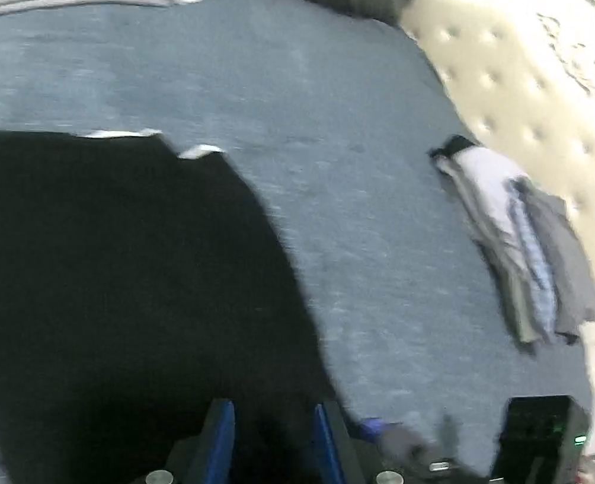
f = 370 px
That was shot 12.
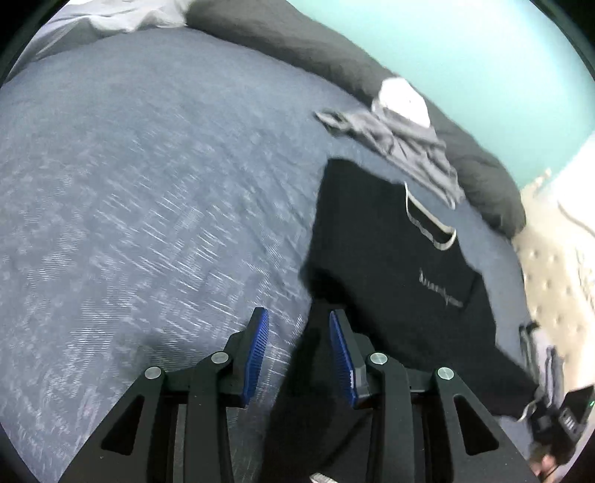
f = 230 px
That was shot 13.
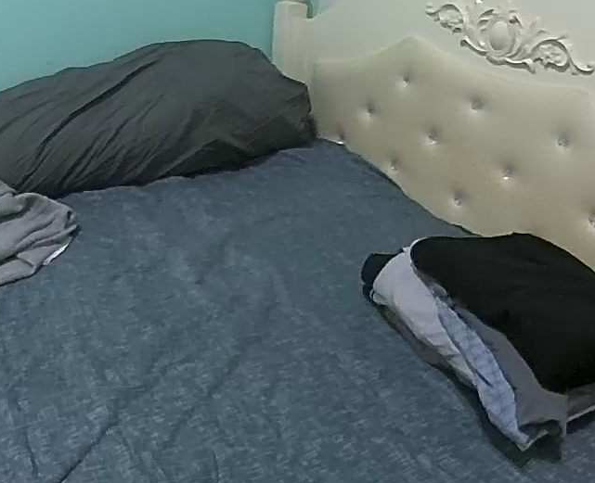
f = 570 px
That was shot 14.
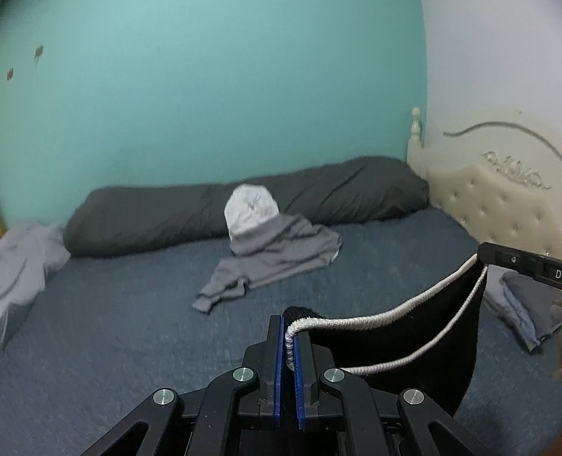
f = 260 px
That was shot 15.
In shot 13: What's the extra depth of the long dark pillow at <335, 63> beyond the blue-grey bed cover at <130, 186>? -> 0.395 m
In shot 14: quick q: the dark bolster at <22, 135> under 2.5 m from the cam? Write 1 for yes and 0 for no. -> 1
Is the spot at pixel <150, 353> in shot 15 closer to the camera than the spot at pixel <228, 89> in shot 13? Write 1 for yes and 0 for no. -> 0
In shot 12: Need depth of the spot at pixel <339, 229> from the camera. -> 0.404 m
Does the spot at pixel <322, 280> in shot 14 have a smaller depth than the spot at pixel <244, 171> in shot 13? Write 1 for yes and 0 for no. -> 0
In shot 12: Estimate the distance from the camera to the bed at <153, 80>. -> 0.367 m
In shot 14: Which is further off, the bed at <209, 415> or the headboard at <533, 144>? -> The headboard
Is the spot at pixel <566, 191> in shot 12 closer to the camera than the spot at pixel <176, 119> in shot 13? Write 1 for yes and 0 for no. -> 0
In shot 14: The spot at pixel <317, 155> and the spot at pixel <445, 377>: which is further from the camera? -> The spot at pixel <317, 155>
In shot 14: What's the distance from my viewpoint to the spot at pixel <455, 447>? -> 0.596 m
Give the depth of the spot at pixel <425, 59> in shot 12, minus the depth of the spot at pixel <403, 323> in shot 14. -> 0.150 m
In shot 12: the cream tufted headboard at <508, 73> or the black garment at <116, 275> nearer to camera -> The black garment
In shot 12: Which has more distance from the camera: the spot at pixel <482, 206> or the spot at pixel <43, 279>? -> The spot at pixel <482, 206>
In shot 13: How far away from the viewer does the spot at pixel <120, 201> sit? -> 0.127 m
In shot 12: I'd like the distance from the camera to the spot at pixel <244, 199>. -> 0.305 m
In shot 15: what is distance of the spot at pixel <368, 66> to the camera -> 1.166 m
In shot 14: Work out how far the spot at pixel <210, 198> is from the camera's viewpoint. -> 1.160 m
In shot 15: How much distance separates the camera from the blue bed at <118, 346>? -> 0.562 m
